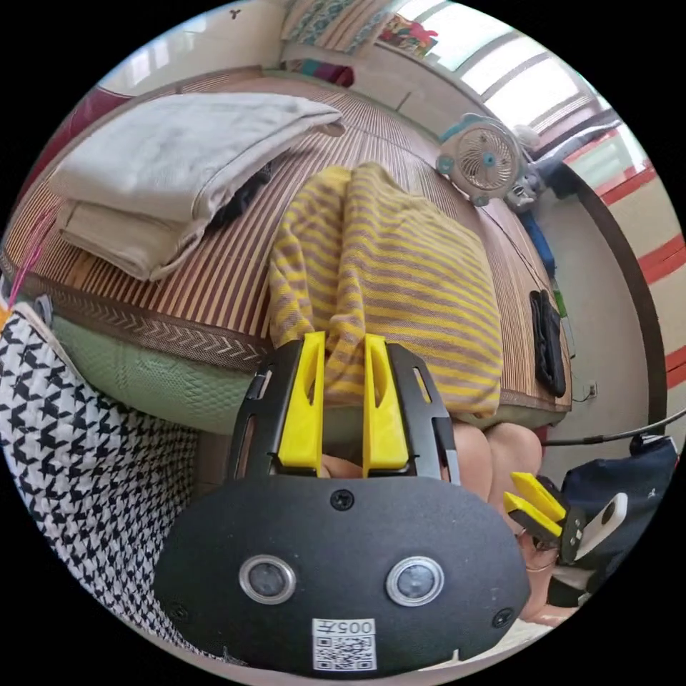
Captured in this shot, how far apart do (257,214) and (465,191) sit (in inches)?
28.85

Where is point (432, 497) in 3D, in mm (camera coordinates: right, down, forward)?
(26, 44, 46)

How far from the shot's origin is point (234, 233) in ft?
0.631

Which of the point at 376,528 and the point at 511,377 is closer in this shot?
the point at 376,528

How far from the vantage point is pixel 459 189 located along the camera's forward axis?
1.742 feet

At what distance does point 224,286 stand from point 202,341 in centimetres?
6.0

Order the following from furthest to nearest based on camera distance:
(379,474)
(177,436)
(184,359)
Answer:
1. (177,436)
2. (184,359)
3. (379,474)

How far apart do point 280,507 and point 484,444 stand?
0.247 m

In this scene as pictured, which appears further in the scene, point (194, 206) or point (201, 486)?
point (201, 486)

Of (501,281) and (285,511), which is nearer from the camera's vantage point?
(285,511)

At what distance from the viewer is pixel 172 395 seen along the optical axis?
6.02 inches

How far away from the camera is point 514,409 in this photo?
0.368m

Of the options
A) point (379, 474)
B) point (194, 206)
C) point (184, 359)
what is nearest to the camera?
point (379, 474)

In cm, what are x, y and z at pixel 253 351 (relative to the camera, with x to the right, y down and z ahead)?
(-8.8, 0.3, 18.1)

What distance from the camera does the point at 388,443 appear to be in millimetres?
69

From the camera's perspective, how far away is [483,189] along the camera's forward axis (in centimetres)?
47.5

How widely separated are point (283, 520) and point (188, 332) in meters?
0.186

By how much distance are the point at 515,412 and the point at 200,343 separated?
613 millimetres

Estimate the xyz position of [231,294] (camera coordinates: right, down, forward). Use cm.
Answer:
(-11.5, -5.3, 17.9)

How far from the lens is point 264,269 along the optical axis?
0.198m

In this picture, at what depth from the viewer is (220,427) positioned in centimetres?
18.8

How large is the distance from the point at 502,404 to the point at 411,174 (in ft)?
1.934

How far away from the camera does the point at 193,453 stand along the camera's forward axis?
0.429m
